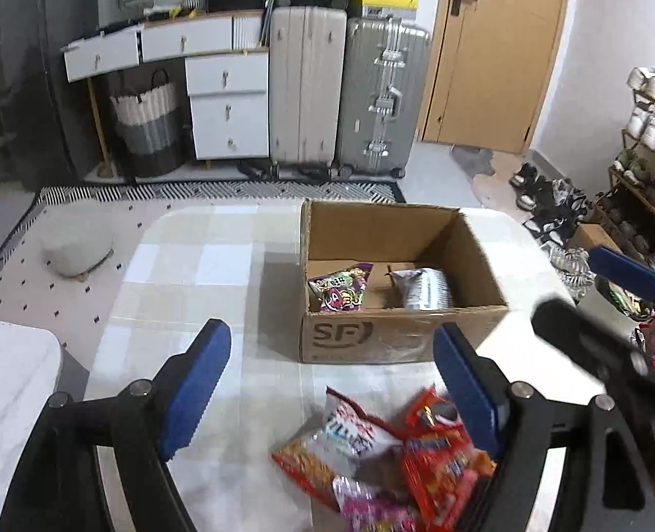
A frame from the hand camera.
### Judging by depth only, is the point at (x=172, y=303) nearer to the viewer than the point at (x=476, y=84)?
Yes

### Estimate the distance that separates the point at (x=476, y=84) and the point at (x=165, y=425).
Approximately 246.7 cm

### I'd like the distance from the camera to the point at (x=165, y=425).
Approximately 7.1 cm

### how far away is the point at (x=389, y=304) from the point at (x=172, y=303)
Approximately 30.7 cm

### Estimate the distance that separates the point at (x=239, y=267) and the point at (x=423, y=274).
Approximately 27.2 cm

### Looking at this photo, what's the depth of the point at (x=377, y=250)?
Approximately 45.8 cm

### How far away does the point at (x=423, y=274) sit from the point where this was shot?
Approximately 39.5 cm

